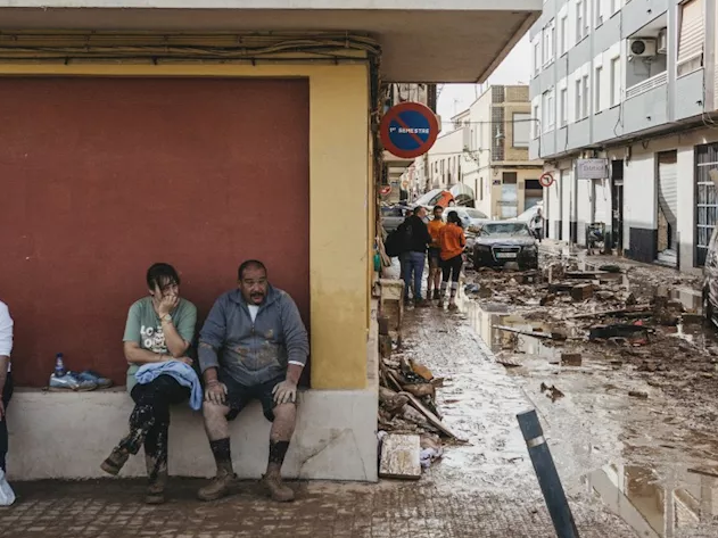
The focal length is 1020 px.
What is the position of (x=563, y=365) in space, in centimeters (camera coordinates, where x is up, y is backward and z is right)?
(-125, -1304, 264)

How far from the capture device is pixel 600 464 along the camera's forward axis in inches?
320

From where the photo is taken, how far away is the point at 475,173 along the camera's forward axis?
244 feet

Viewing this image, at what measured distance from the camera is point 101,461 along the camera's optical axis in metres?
7.42

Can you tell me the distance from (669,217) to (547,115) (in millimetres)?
18010

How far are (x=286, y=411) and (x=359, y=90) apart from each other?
235 cm

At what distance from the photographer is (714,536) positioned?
6268mm

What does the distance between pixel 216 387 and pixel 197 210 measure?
144 cm

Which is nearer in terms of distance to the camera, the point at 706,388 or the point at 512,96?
the point at 706,388

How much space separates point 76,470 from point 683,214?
25.1 m

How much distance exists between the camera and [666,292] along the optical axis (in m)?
21.9

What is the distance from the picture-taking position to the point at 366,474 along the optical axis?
730 cm

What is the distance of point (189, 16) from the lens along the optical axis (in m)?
6.98

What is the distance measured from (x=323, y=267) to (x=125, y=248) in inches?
58.2

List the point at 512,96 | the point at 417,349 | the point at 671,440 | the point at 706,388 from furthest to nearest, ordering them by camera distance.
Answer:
the point at 512,96, the point at 417,349, the point at 706,388, the point at 671,440

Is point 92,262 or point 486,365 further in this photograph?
point 486,365

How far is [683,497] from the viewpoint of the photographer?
716 centimetres

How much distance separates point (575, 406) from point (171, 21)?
5754mm

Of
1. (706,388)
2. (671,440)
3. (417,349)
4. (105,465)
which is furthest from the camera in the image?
(417,349)

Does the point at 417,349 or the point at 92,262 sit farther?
the point at 417,349

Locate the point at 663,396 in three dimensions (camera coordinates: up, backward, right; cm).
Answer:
(-138, -1090, 330)

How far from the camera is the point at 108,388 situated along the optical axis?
7.59 metres

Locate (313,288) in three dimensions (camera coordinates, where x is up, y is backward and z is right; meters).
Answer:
(-0.14, -7.44, -0.32)
